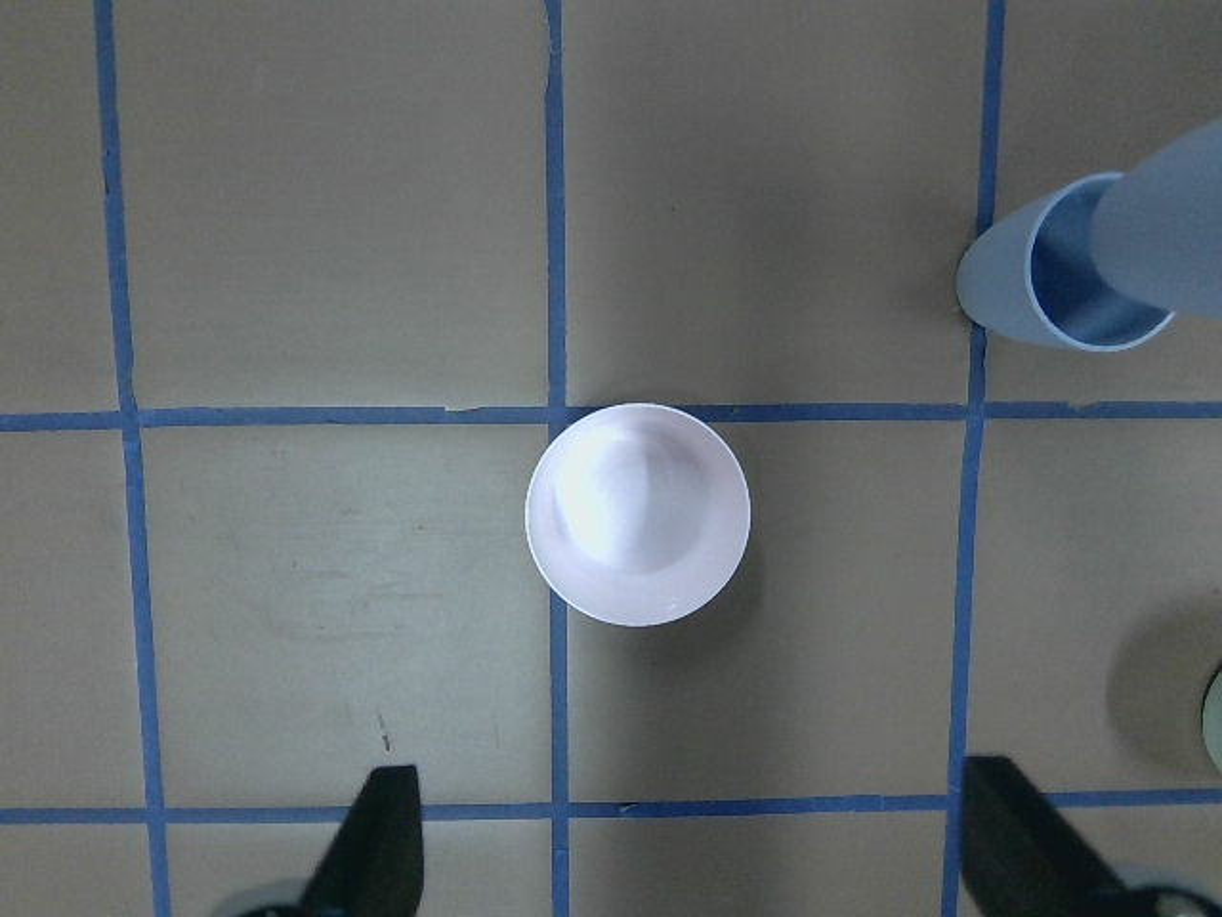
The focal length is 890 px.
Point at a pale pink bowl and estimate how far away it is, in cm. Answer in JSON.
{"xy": [638, 512], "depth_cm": 51.4}
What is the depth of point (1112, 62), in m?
0.482
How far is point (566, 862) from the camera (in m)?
0.549
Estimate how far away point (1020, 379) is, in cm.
51.1
